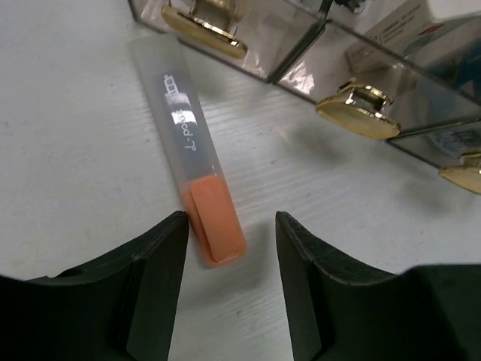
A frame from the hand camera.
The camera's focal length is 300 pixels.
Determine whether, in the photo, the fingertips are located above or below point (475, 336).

above

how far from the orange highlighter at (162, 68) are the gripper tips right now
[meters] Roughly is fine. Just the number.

0.08

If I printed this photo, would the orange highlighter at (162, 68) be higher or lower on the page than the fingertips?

higher

